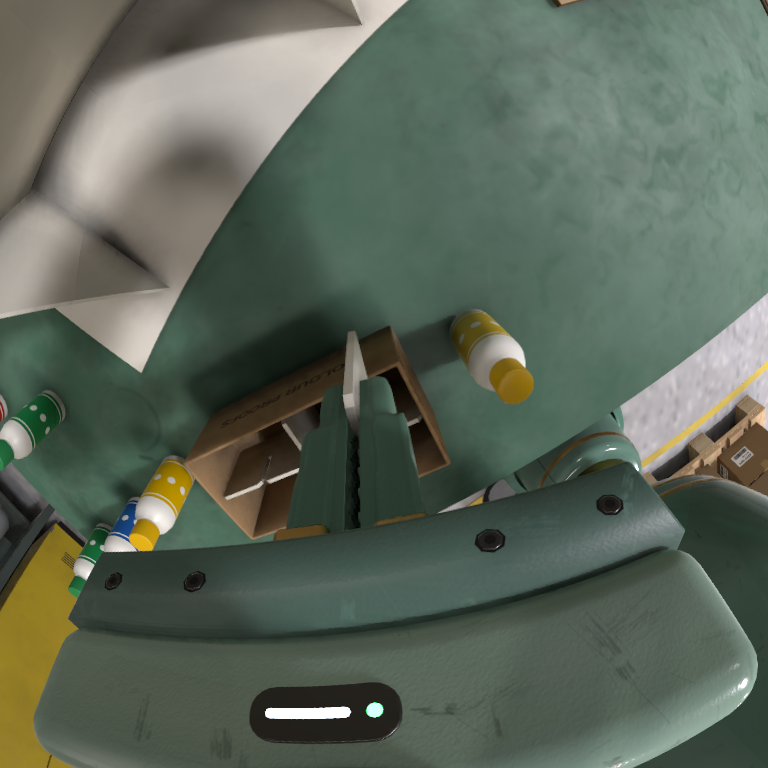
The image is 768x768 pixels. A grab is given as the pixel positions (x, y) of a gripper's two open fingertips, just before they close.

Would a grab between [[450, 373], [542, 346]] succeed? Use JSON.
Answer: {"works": true}

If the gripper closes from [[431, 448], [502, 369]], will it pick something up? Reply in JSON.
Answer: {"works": false, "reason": "finger_hits_object"}

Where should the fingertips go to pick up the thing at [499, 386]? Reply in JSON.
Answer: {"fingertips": [[461, 389], [530, 334]]}

